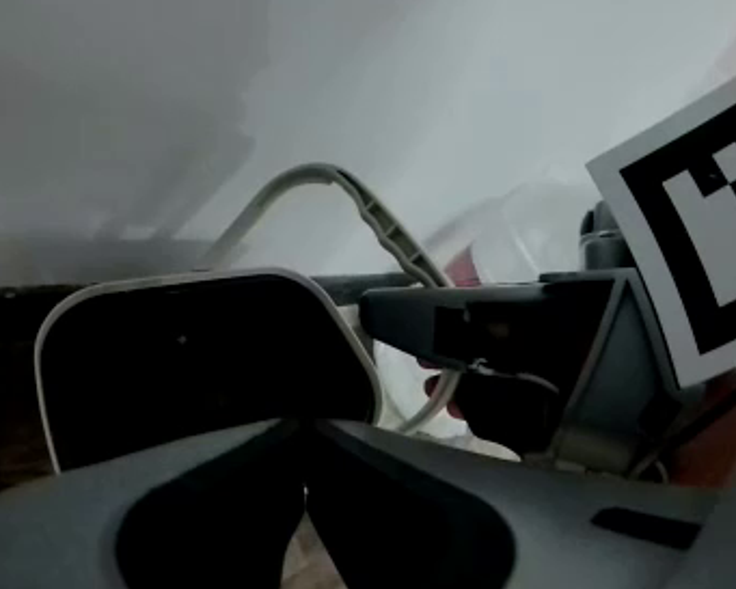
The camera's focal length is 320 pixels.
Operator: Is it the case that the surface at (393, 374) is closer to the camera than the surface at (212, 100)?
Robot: nope
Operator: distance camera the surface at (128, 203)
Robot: 19.9 centimetres
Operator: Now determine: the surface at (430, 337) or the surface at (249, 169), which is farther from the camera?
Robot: the surface at (249, 169)
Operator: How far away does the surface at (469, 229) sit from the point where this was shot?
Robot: 60.5 centimetres
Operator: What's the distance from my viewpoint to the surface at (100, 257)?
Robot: 22.5 centimetres
